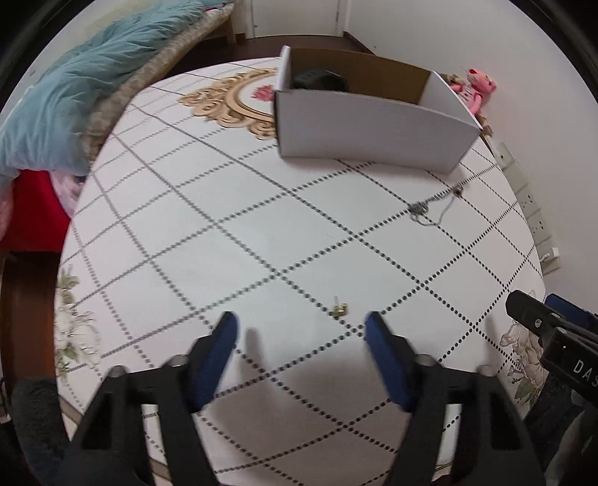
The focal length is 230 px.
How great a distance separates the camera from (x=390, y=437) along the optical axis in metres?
0.112

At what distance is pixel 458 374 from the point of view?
6.4cm

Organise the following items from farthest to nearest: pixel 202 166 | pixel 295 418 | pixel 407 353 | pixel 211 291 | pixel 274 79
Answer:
pixel 274 79, pixel 202 166, pixel 211 291, pixel 295 418, pixel 407 353

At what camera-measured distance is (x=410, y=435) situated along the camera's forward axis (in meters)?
0.041

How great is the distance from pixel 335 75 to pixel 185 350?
27.1 centimetres

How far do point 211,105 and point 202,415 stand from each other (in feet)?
1.049

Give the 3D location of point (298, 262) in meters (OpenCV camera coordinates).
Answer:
(-0.001, 0.006, 0.158)

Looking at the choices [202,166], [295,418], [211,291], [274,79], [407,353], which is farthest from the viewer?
[274,79]

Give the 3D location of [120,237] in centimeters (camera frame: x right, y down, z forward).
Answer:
(-16.2, -1.5, 16.1)

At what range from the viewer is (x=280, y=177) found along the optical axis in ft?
0.605

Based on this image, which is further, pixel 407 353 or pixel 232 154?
pixel 232 154

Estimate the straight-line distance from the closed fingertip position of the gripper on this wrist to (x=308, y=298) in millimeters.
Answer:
20

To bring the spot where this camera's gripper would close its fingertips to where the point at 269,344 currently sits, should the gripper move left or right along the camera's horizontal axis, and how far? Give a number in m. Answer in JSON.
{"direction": "left", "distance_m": 0.019}

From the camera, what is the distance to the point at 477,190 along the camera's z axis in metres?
0.192

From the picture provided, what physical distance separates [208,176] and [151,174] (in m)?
0.070

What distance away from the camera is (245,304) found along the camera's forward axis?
0.146 metres

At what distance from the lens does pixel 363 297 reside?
14.9cm

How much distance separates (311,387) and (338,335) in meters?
0.038

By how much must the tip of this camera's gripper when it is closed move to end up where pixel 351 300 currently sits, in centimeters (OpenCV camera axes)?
(3.4, -0.4, 1.8)

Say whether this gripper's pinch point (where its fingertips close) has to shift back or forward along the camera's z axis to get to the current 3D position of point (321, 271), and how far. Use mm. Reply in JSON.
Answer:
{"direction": "forward", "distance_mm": 25}

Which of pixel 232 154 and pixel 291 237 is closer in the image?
pixel 291 237

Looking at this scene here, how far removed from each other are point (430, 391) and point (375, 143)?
0.597 feet

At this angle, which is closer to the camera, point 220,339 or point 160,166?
point 220,339

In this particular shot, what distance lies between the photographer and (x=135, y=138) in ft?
0.693

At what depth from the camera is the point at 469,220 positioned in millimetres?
177

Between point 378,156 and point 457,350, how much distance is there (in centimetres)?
17.7

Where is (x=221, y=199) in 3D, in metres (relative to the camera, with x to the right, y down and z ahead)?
(-0.064, -0.045, 0.175)
